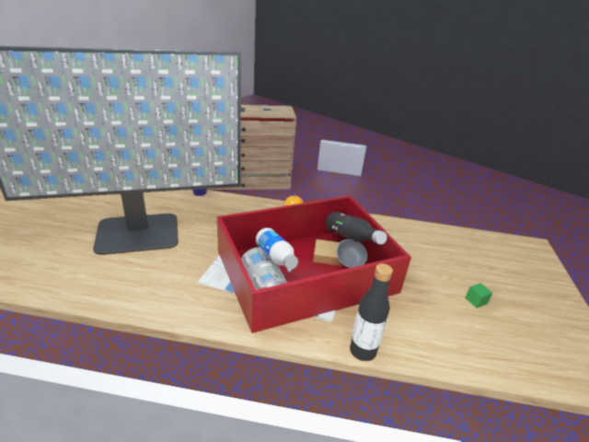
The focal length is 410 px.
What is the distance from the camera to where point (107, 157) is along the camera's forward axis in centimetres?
102.1

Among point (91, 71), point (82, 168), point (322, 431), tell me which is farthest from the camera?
point (82, 168)

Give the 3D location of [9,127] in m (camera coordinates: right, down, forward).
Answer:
(-0.645, -0.212, 0.926)

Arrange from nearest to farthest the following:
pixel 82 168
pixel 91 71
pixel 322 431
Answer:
pixel 322 431
pixel 91 71
pixel 82 168

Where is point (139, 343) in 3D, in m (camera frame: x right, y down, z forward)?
(-0.690, 0.547, 1.820)

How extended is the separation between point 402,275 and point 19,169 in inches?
37.92

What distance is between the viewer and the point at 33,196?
1.028 metres

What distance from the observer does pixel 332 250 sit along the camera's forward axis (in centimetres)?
112.8

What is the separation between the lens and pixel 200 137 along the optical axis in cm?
105.4

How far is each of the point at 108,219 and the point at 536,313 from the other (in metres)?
1.190

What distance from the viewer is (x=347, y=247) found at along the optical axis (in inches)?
43.78

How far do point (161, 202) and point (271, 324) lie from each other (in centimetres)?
62.6

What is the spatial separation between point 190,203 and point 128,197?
0.813 feet

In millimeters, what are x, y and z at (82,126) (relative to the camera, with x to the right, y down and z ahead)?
(-501, -223, 965)

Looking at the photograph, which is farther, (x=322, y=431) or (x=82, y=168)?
(x=82, y=168)

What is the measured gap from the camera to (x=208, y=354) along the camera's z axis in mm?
1803

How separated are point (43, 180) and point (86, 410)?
743mm

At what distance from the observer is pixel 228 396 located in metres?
1.643

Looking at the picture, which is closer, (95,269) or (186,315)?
(186,315)

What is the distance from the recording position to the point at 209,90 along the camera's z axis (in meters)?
0.995

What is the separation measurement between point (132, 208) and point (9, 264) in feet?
1.049

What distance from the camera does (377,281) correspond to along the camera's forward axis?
76.4 centimetres

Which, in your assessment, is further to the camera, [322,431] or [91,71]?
[91,71]
